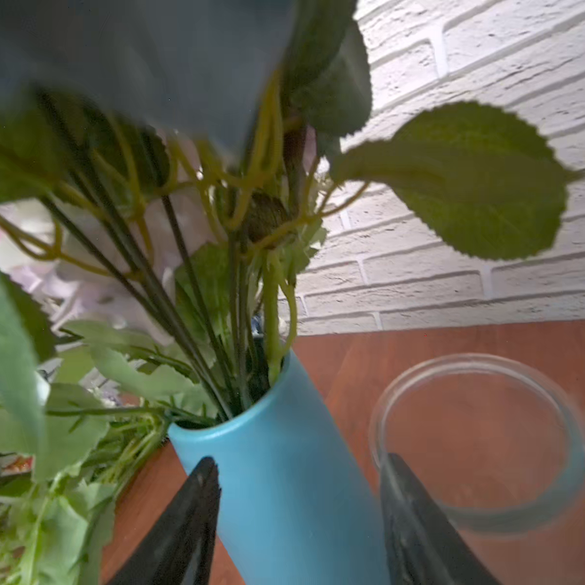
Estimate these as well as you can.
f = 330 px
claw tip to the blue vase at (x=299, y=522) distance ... 0.076 m
